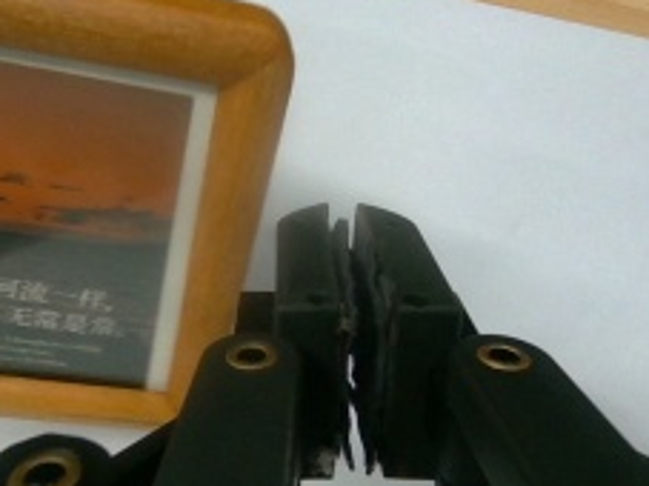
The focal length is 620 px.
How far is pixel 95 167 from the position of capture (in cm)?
12.9

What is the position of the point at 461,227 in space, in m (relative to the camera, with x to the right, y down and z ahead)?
(0.049, -0.006, 0.227)

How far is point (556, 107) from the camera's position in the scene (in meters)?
0.262

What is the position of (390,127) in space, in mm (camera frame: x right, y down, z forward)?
(27, -49, 263)

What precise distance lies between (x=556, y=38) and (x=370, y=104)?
9.3 centimetres

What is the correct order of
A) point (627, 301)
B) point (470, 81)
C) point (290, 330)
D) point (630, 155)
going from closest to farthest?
point (290, 330) < point (627, 301) < point (630, 155) < point (470, 81)

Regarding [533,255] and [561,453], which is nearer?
[561,453]

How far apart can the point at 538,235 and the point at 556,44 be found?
114mm

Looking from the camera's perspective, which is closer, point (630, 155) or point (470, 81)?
point (630, 155)

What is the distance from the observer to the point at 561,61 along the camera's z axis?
0.917ft

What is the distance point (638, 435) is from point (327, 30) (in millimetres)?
226

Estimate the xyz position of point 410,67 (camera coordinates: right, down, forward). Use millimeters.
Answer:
(39, -81, 287)

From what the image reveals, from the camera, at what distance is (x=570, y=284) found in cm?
20.8

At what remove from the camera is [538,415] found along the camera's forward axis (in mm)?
60

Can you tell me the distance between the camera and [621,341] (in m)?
0.194

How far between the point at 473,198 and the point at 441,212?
1.3 centimetres

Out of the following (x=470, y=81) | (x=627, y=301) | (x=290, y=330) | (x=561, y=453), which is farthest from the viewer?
(x=470, y=81)

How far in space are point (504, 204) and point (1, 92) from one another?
17.3 cm

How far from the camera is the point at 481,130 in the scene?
0.843 feet

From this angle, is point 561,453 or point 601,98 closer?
point 561,453

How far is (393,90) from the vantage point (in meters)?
0.278

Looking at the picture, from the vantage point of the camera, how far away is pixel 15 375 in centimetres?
15.3

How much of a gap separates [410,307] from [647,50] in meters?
0.260
